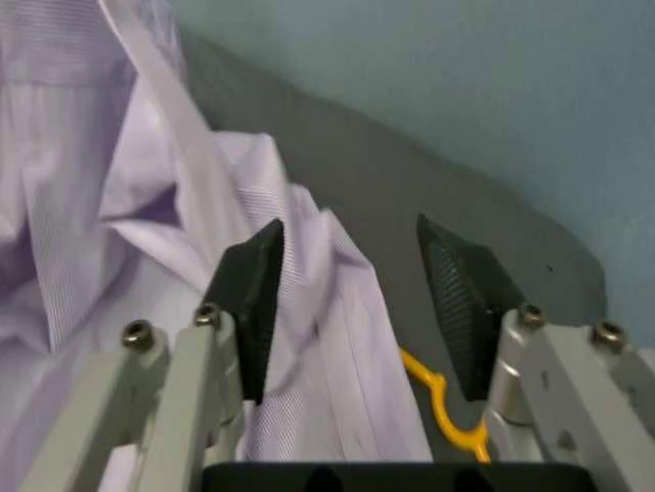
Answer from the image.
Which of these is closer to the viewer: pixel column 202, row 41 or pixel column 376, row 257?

pixel column 376, row 257

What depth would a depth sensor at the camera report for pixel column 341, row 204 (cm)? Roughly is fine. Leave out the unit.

42

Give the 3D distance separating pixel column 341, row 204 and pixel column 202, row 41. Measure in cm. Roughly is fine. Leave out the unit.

34

